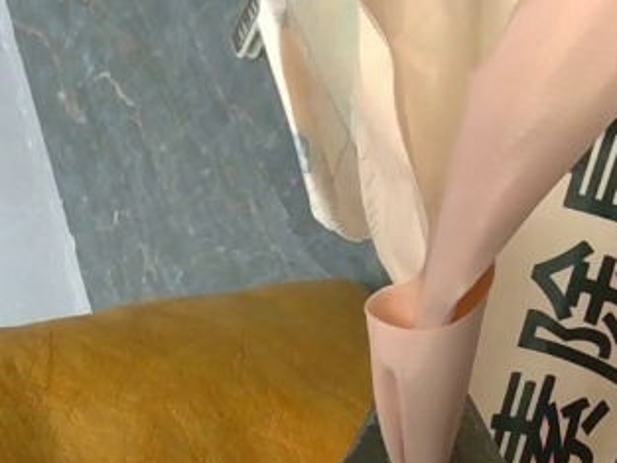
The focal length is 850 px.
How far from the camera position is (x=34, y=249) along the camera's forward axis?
681 millimetres

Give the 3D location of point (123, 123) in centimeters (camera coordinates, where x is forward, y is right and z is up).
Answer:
(58.9, -11.8, 7.0)

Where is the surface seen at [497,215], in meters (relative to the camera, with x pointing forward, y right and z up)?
(0.086, 0.019, 0.002)

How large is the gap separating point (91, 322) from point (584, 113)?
0.583 feet

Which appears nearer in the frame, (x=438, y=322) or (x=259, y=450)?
(x=438, y=322)

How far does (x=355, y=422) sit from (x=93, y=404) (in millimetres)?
73

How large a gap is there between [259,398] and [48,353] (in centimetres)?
5.3

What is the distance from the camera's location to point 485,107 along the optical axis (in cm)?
8.4

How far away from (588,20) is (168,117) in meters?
0.486

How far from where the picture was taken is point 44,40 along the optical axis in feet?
2.098

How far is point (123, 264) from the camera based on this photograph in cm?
62.9

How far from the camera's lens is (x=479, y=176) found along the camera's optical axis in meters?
0.085

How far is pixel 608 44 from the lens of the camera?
7.8cm

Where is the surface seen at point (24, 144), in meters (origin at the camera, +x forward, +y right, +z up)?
(0.683, -0.208, 0.063)

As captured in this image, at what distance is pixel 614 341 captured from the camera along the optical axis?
0.136 meters

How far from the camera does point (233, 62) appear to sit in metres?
0.493

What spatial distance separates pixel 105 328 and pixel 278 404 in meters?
0.049

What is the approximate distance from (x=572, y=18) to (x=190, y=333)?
182 mm

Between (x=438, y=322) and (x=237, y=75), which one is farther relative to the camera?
(x=237, y=75)

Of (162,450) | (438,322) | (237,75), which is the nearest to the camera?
(438,322)

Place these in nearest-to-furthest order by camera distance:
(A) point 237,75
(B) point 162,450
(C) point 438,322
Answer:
(C) point 438,322 → (B) point 162,450 → (A) point 237,75

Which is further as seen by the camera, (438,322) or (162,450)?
(162,450)

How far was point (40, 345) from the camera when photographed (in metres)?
0.213
